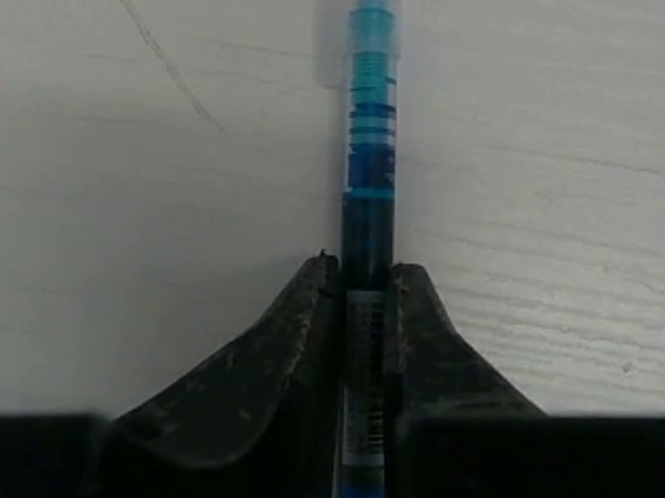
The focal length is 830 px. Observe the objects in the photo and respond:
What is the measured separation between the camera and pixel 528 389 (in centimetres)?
15.0

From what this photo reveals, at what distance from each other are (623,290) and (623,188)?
1.9 cm

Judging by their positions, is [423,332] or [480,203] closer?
[423,332]

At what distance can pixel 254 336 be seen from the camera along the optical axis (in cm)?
10.9

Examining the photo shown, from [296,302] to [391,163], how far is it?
3.8cm

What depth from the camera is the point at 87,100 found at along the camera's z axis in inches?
6.15

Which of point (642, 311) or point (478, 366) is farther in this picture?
point (642, 311)

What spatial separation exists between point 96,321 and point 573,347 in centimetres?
8.6

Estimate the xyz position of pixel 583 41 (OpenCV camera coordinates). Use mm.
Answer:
(48, -40, 153)

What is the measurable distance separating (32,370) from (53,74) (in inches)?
2.13

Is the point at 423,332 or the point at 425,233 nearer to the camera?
the point at 423,332

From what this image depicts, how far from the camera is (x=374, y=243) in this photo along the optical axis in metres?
0.146

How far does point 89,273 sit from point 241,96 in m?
0.042

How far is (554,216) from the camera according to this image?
0.151m

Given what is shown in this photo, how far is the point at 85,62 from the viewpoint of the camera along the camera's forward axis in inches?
6.17

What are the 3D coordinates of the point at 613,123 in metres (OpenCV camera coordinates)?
(0.053, -0.024, 0.152)

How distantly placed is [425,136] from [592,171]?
3.2 centimetres

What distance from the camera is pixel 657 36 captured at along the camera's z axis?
0.152 meters

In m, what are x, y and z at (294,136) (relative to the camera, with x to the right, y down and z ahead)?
(-0.007, -0.021, 0.154)

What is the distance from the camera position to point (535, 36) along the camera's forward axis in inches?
6.03

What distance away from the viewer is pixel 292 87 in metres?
0.155
